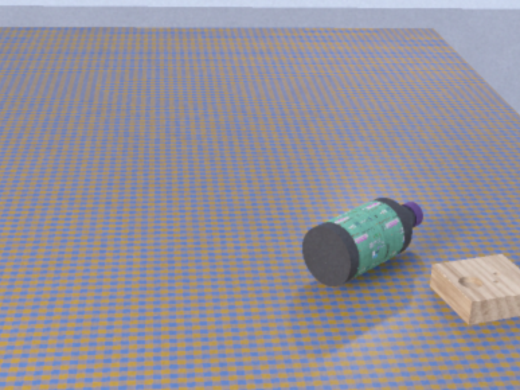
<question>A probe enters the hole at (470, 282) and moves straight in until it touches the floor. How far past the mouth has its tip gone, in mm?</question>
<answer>7 millimetres</answer>
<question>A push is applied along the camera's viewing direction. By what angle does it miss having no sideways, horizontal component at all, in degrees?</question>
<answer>67°</answer>
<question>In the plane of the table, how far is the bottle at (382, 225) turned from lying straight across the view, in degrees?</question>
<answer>46°</answer>
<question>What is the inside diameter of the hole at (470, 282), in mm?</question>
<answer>25 millimetres</answer>
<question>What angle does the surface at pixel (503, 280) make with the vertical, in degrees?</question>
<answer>88°</answer>
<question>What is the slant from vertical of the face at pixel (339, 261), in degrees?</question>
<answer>0°</answer>
